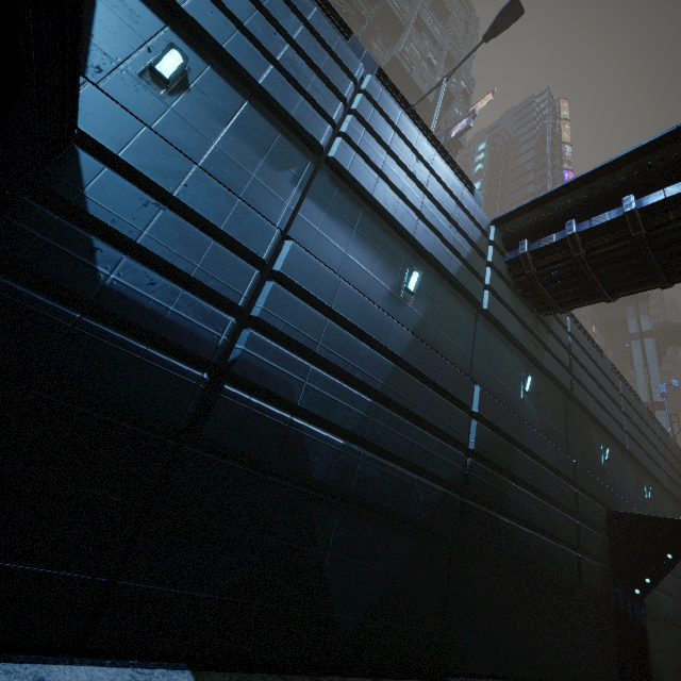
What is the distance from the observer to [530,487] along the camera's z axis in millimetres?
9414

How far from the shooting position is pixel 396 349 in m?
7.09

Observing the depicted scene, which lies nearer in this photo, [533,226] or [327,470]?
[327,470]

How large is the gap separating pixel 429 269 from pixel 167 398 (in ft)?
22.7

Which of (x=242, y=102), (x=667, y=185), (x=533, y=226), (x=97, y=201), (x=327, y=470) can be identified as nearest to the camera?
(x=97, y=201)

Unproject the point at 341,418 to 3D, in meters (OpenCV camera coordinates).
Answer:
(0.01, 1.34, 5.82)

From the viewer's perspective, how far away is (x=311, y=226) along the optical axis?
663 cm

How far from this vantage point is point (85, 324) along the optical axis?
388cm

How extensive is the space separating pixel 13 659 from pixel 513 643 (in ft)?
30.3

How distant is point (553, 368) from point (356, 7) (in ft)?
124

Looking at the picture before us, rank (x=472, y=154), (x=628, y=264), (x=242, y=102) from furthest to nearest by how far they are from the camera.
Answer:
(x=472, y=154) → (x=628, y=264) → (x=242, y=102)

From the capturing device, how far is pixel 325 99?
7.38m

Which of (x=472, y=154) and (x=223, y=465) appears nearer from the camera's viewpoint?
(x=223, y=465)

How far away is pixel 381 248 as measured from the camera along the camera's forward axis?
7836 millimetres

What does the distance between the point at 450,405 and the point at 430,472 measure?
1.64 m

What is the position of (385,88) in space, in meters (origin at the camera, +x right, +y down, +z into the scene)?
(1.31, -7.29, 9.87)

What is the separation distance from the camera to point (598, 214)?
9.65 metres

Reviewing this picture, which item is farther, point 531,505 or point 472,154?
point 472,154

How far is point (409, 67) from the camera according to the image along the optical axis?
34.5 metres

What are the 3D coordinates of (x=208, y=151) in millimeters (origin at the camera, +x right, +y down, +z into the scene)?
(-2167, -3090, 5570)

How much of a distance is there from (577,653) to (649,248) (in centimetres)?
1119

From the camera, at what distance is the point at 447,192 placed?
33.2ft

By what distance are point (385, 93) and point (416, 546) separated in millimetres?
10780
